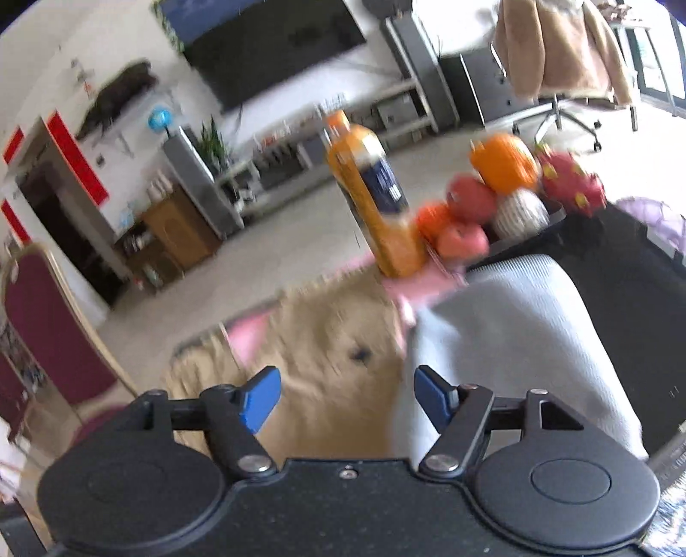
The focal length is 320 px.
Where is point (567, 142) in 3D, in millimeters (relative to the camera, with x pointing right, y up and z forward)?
(1171, 832, 1275)

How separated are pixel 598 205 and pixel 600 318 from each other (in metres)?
0.221

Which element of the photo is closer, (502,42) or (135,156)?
(502,42)

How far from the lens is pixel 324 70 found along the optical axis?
1843mm

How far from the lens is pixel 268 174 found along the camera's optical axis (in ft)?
7.224

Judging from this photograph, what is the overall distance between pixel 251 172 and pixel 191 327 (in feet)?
4.010

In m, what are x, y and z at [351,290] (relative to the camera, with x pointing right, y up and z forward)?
(0.003, 0.011, 0.568)

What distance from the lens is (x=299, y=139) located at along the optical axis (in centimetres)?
208.0

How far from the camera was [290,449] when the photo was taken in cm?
38.0

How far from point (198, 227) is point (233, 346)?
1.922 m

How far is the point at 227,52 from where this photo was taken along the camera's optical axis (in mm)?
1614

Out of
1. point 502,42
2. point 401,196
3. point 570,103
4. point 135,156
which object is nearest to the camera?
point 401,196

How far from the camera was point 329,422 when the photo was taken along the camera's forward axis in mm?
387

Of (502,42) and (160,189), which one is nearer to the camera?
(502,42)

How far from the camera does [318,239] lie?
1706 mm

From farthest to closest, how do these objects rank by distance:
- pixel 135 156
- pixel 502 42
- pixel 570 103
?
pixel 135 156 > pixel 570 103 > pixel 502 42

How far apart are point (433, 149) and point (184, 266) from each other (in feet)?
6.637

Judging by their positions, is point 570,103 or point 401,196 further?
point 570,103

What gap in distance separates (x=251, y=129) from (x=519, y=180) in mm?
2187

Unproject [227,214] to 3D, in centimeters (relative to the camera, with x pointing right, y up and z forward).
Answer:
(-92.8, 62.4, 224.0)

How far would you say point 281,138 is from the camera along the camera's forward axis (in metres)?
1.999

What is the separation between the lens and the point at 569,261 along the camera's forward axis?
0.387m

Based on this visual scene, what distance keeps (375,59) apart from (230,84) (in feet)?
3.420
